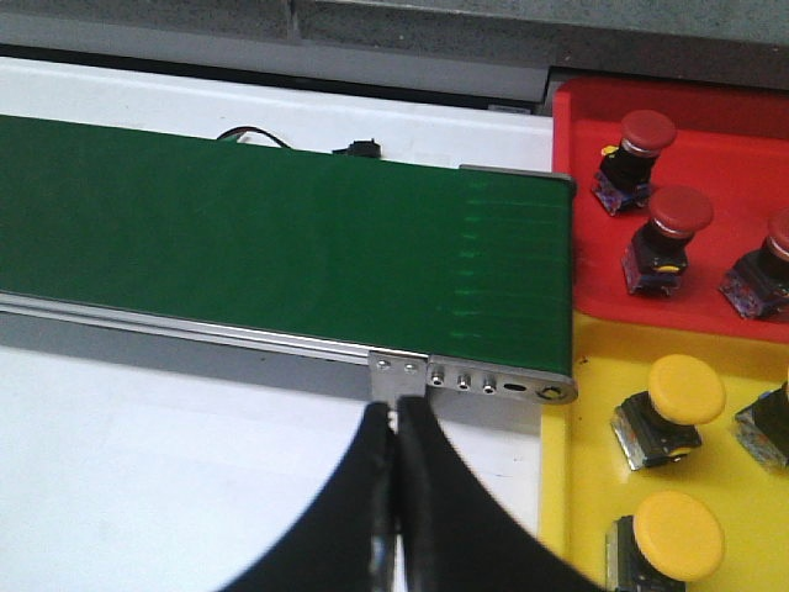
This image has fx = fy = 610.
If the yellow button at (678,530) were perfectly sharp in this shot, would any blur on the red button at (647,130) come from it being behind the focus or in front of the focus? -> behind the focus
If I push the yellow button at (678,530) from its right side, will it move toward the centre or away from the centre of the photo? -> toward the centre
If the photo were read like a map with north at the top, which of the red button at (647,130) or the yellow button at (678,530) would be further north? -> the red button
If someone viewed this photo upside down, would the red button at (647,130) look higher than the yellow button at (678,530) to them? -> no
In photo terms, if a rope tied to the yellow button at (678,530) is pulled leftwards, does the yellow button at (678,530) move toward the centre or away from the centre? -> toward the centre
